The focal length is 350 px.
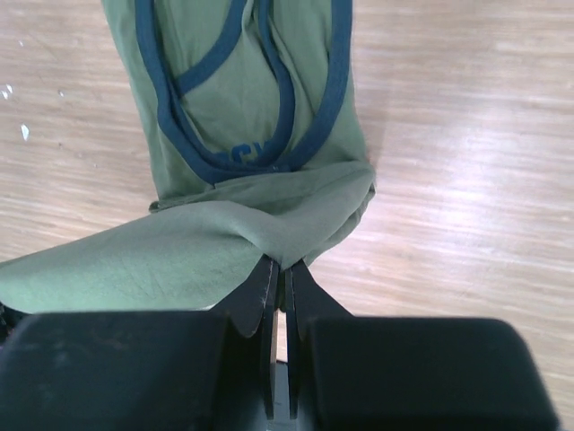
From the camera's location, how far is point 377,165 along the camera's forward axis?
0.301m

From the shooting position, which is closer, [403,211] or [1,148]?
[403,211]

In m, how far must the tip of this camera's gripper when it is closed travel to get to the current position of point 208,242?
0.047

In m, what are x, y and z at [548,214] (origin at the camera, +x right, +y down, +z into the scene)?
(0.210, -0.001, 0.280)

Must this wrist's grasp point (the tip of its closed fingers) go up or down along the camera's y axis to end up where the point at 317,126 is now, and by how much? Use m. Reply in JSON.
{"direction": "up", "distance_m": 0.092}

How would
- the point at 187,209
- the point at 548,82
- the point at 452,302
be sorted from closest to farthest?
1. the point at 187,209
2. the point at 548,82
3. the point at 452,302

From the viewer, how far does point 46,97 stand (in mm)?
360

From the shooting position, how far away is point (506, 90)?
25.9cm

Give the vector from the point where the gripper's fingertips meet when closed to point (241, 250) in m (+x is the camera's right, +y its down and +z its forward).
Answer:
(-0.019, -0.001, 0.018)

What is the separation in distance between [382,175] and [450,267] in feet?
0.342

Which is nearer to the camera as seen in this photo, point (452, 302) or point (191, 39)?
point (191, 39)

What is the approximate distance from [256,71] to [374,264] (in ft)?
0.664

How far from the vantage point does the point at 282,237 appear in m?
0.142

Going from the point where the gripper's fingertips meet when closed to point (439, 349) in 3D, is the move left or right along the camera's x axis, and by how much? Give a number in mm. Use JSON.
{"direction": "right", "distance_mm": 17}

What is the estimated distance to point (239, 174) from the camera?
314 millimetres

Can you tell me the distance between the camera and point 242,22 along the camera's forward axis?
282 millimetres

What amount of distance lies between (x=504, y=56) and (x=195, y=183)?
10.67 inches

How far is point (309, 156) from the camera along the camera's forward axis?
301 mm

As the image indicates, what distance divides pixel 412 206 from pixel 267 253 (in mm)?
207

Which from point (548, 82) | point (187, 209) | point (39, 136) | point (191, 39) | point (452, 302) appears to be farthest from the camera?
point (39, 136)

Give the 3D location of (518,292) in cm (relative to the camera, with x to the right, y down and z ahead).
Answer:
(20.3, 6.8, 30.6)

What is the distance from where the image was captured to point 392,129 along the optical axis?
0.945 ft

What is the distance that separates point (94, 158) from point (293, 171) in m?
0.221

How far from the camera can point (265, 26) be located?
0.278m

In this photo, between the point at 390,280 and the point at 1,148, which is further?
the point at 1,148

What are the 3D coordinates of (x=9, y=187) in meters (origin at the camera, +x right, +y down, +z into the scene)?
(-0.332, -0.033, 0.413)

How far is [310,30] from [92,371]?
291 millimetres
